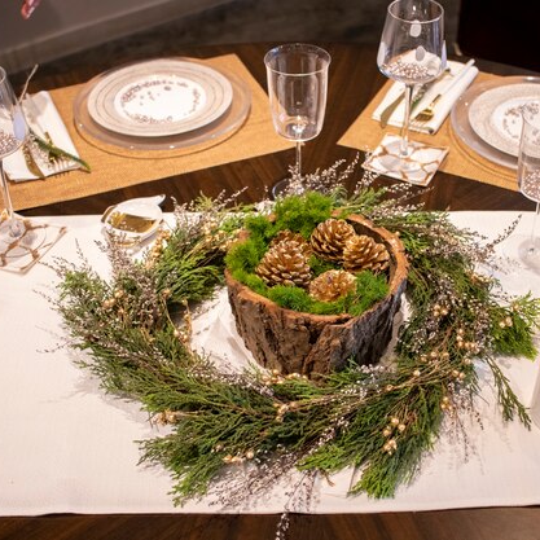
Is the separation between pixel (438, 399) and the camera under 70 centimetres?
no
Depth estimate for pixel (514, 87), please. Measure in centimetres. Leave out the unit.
179.9
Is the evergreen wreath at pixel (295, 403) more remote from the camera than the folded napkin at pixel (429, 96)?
no
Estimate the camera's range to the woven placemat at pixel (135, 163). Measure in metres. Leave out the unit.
1.682
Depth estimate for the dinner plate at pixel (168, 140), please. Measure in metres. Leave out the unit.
1.721
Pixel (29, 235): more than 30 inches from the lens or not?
yes
